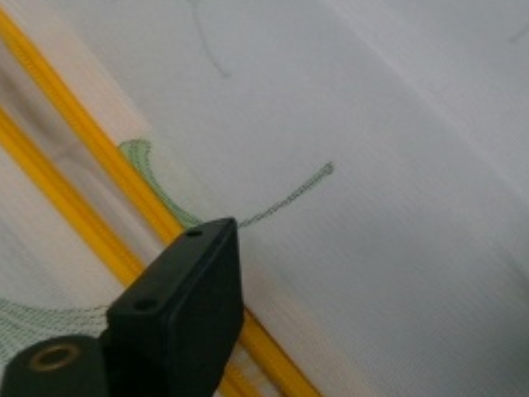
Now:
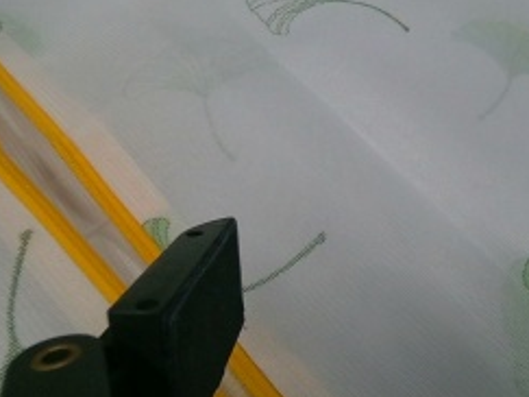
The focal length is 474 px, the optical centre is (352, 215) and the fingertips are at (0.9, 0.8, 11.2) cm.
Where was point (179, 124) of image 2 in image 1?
[164, 32]
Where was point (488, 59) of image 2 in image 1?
out of view
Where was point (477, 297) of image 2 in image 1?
[505, 241]
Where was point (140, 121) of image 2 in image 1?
[116, 26]
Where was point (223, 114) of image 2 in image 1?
[216, 23]
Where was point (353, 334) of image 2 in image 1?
[363, 279]
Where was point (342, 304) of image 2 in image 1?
[351, 244]
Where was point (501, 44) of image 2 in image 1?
out of view
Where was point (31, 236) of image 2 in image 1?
out of view
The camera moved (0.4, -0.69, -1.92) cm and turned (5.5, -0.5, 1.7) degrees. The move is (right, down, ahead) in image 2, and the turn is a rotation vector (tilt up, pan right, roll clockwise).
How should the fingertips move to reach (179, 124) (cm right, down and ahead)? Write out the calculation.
In image 1: (164, 32)
Lens distortion: small
Corrected for the turn = (164, 32) rotated by (-5.5, 0.5, -1.7) degrees = (170, 88)
Parallax in y = 88 - 124 = -36 px
Pixels from centre = 88 - 215 = -127 px
Depth = (focal length * move down - pixels from centre * move ahead) / parallax = (474 * (-0.69) - (-127) * (-1.92)) / (-36) = (-327.06 - 243.84) / (-36) = -570.9 / (-36) = 15.9 cm
Right of the camera = (x - centre x) * depth / focal length = (179 - 352) * 15.9 / 474 = -5.8 cm
Down from the camera = (y - centre y) * depth / focal length = (124 - 215) * 15.9 / 474 = -3.1 cm
Offset = (right, down, depth) - fingertips = (-5.8, -3.1, 15.9) - (0.9, 0.8, 11.2) = (-6.7, -3.9, 4.7) cm
Is that point where the fingertips would close? no
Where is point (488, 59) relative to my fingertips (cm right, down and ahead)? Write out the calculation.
In image 1: out of view, so can't triangulate
Depth ≈ 18.8 cm
Right of the camera = (x - centre x) * depth / focal length = (488 - 352) * 18.8 / 474 = 5.4 cm
Down from the camera = (y - centre y) * depth / focal length = (59 - 215) * 18.8 / 474 = -6.2 cm
Offset = (right, down, depth) - fingertips = (5.4, -6.2, 18.8) - (0.9, 0.8, 11.2) = (4.5, -7.0, 7.6) cm
Is that point where the fingertips would close? no
